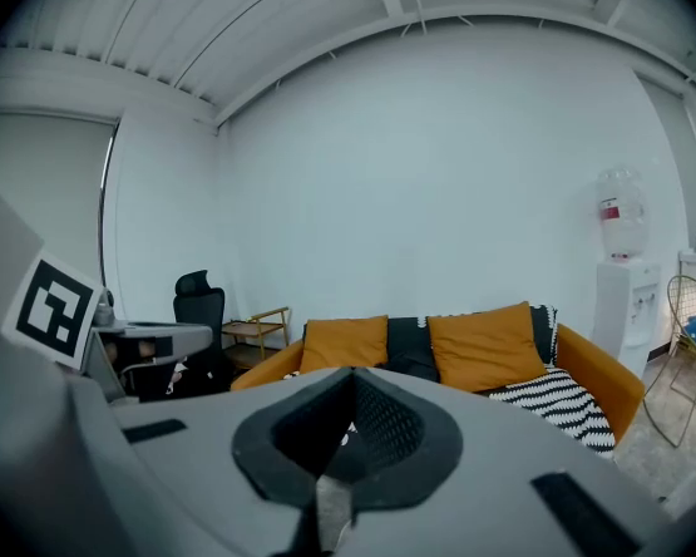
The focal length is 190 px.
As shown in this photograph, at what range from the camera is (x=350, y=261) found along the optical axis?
115.5 cm

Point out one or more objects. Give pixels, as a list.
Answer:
- water dispenser (620, 270)

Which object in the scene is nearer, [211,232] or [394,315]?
[394,315]

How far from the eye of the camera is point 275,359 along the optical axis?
1026 mm

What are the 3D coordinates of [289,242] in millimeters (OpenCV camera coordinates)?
(-428, -259, 1330)

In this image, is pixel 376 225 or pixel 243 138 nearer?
pixel 376 225

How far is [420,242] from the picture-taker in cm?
97.2

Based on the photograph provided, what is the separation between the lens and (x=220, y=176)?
63.65 inches

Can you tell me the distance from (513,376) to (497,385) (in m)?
0.079

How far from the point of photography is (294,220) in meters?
1.293

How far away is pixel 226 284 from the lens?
164.2 centimetres

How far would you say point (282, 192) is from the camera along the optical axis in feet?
4.309

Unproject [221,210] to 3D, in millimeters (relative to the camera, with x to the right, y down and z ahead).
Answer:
(-1270, -680, 1645)

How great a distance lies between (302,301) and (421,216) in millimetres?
963

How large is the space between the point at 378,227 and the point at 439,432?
1.079m

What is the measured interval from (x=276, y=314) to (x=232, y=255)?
30.20 inches

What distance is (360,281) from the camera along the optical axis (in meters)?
1.144

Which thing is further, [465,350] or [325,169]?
[325,169]
